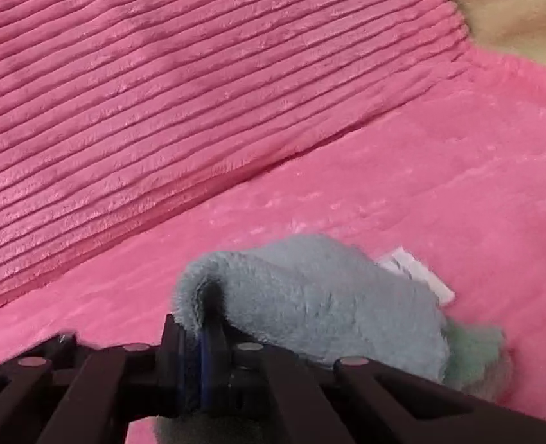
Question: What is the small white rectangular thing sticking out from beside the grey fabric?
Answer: A tag or label

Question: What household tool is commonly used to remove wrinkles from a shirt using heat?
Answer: An iron

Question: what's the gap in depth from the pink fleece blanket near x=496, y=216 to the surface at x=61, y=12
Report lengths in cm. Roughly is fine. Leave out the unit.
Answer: 12

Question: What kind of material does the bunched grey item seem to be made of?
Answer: Soft, fuzzy fabric

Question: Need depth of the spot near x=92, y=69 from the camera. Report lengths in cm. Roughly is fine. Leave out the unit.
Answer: 43

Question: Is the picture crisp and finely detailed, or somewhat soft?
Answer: Somewhat soft

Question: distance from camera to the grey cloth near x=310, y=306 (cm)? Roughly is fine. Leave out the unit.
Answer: 13

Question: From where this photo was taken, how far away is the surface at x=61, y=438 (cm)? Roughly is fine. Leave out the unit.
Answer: 6

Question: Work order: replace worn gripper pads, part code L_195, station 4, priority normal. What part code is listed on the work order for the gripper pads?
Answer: L_195

